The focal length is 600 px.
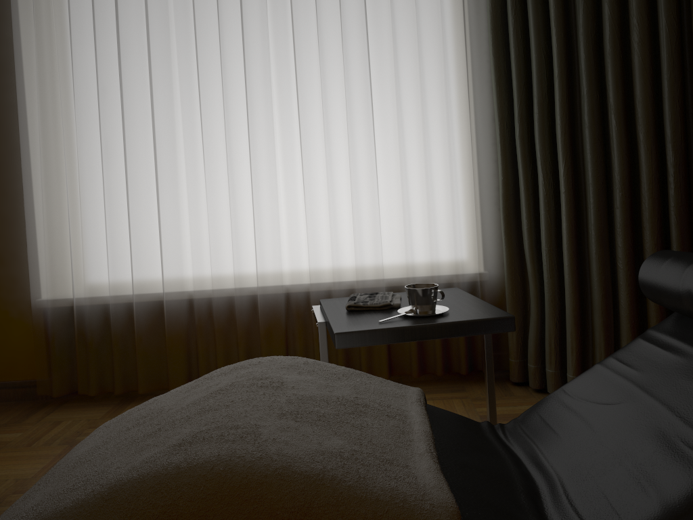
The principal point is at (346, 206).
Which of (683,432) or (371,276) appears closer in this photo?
(683,432)

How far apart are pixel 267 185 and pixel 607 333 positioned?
151cm

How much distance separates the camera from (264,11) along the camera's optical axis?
266 cm

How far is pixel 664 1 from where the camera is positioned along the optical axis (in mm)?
2048

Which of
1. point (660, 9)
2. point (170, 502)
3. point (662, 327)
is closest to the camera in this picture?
point (170, 502)

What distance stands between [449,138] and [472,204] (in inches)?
12.4

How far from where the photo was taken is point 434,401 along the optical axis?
246 centimetres

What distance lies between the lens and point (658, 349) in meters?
1.28

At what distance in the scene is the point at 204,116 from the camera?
267 centimetres

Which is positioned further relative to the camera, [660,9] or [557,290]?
[557,290]

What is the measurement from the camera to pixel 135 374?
275 centimetres

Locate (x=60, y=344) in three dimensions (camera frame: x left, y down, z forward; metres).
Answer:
(1.30, 0.63, 2.73)

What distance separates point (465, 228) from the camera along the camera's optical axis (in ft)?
8.80

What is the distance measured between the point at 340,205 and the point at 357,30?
0.78 meters

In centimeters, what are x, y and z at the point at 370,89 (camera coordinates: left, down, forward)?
(-11, -52, 264)

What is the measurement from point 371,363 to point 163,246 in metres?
1.07

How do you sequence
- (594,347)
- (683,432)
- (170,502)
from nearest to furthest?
(170,502) < (683,432) < (594,347)

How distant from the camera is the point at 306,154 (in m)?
2.66

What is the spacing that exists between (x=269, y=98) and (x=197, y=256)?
0.78 m

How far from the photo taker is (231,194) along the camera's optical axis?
8.73 feet

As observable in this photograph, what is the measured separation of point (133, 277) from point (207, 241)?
362 millimetres

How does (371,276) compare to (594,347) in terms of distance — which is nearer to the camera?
(594,347)

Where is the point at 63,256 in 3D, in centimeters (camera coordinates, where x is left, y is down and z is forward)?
(130, 23, 274)
